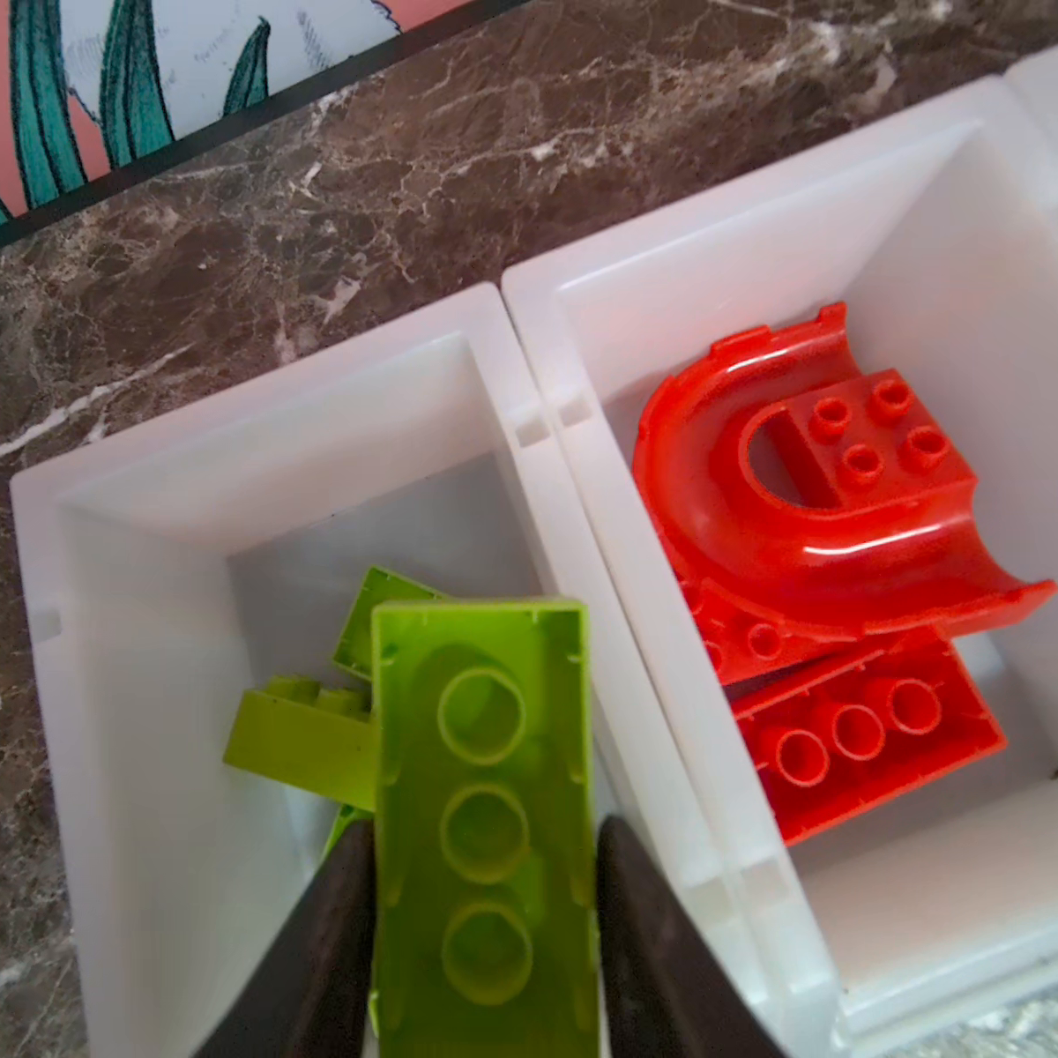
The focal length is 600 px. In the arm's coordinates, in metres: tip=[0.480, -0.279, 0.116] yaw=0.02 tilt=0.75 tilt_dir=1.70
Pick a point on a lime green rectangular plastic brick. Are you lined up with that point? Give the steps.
Lime green rectangular plastic brick: at (477, 697)
Spot straight below the gripper: (476, 853)
Gap right in the picture ~ 0.002 m
Gap up in the picture ~ 0.022 m
Picture right, in the arm's axes = (cos(yaw), sin(yaw)) = (cos(0.02), sin(0.02)) = (1.000, 0.020)
Picture up, in the arm's axes = (-sin(yaw), cos(yaw)) = (-0.020, 1.000)
Move = gap right * picture right + gap up * picture up = 0.002 * (1.000, 0.020) + 0.022 * (-0.020, 1.000) = (0.002, 0.022) m
Goal = tip + move = (0.480, -0.279) + (0.002, 0.022) = (0.482, -0.257) m
Length of the move = sqrt(0.002**2 + 0.022**2) = 0.022 m
Lined up (within 0.02 m)? 0.022 >= 0.02, so no
